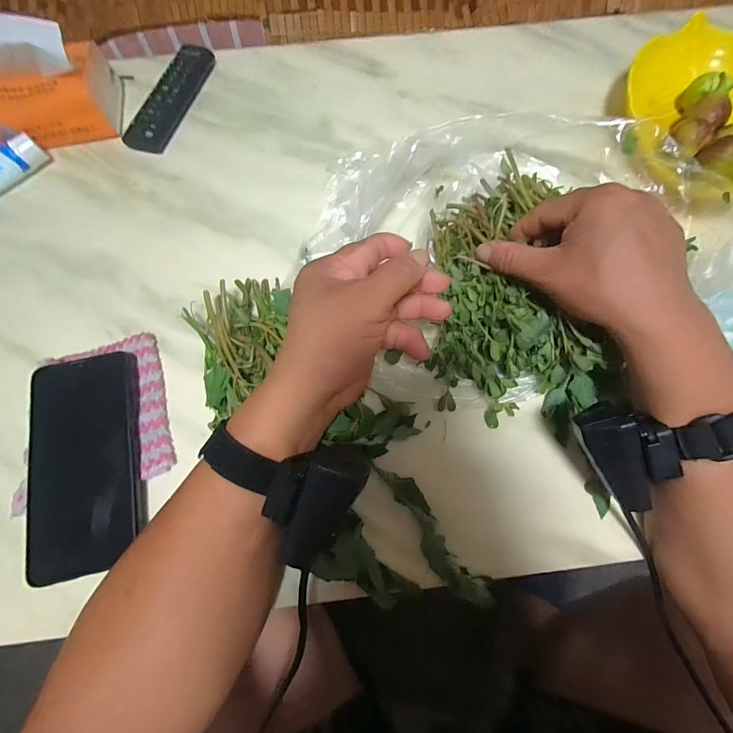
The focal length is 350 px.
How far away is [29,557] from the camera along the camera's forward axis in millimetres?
257

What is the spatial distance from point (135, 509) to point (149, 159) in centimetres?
37.6

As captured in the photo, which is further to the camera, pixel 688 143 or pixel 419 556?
pixel 688 143

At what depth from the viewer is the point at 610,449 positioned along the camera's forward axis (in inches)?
8.83

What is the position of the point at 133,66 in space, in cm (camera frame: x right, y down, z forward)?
(-29.4, -37.9, 44.6)

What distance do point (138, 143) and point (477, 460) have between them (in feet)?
1.63

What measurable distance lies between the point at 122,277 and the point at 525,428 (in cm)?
41.4

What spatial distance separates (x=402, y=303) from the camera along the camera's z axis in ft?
0.89

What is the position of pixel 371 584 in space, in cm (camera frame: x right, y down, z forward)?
(0.3, 15.8, 25.6)

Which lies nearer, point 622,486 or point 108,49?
point 622,486

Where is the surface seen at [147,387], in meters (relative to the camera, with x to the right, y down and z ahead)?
(-0.189, 0.018, 0.306)

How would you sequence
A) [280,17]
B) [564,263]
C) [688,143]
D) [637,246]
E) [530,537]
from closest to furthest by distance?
1. [637,246]
2. [564,263]
3. [530,537]
4. [688,143]
5. [280,17]

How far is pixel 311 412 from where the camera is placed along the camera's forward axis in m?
0.22

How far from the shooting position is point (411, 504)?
27.6 cm

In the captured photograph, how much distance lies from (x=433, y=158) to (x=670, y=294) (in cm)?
26.9

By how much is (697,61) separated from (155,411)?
2.243 feet

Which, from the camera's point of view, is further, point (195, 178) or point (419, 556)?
point (195, 178)

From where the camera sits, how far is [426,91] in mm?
441

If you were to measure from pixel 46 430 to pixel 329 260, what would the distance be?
272 millimetres

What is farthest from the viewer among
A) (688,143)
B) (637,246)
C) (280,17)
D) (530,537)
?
(280,17)

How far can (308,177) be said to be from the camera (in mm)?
395

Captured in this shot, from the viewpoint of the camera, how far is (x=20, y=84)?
1.205ft

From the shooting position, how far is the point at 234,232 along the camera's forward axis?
0.37 m
